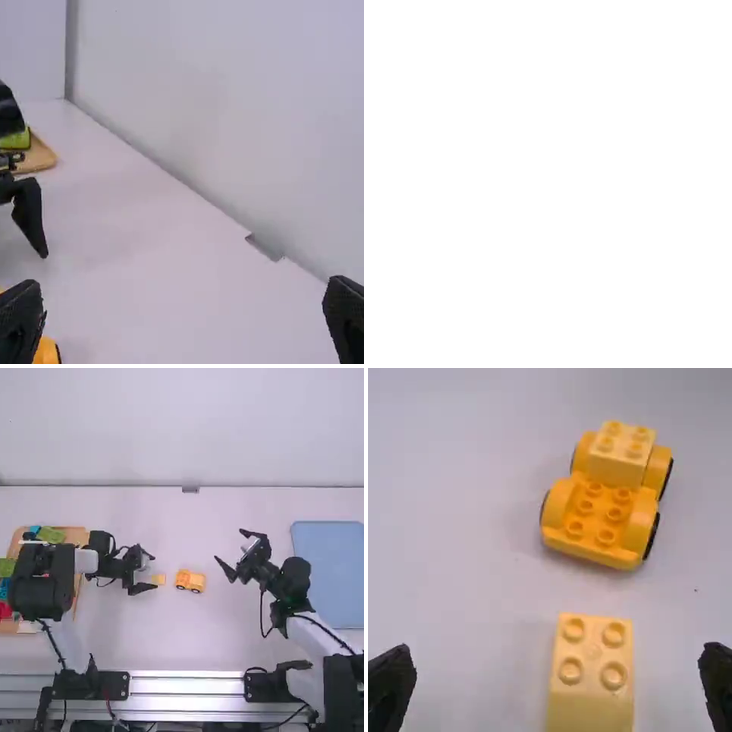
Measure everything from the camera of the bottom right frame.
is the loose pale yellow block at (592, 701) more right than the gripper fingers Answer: Yes
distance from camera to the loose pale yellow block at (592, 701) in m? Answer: 0.107 m
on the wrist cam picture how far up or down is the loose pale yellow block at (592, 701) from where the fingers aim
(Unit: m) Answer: Down: 0.024 m
